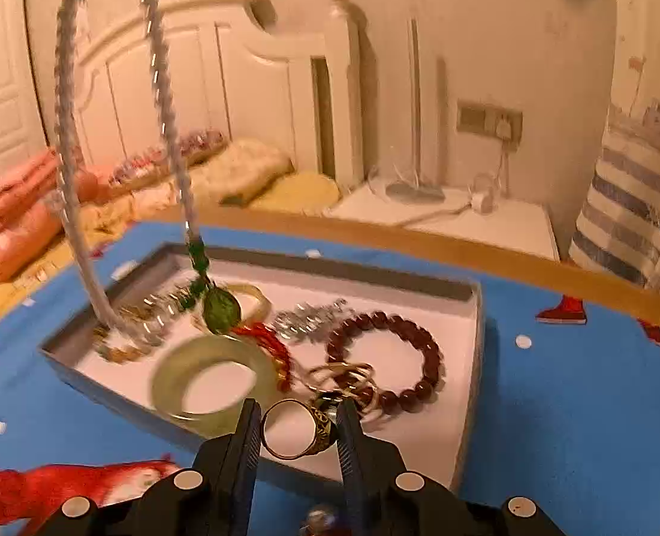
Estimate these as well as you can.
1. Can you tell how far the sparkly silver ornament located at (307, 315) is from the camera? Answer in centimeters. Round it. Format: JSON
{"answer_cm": 26}
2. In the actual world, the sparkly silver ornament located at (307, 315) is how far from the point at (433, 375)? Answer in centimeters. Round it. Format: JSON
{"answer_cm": 10}
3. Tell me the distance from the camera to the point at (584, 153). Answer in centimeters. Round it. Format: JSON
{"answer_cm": 78}
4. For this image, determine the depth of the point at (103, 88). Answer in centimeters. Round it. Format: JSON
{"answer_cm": 128}
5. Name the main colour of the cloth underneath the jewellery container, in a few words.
Blue
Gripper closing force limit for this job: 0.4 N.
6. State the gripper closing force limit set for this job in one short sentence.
The gripper closing force limit is 0.4 N.
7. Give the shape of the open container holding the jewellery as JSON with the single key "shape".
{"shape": "rectangular"}
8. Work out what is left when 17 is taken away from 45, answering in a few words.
Twenty-eight
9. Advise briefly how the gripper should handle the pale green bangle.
Grip gently and avoid dropping it
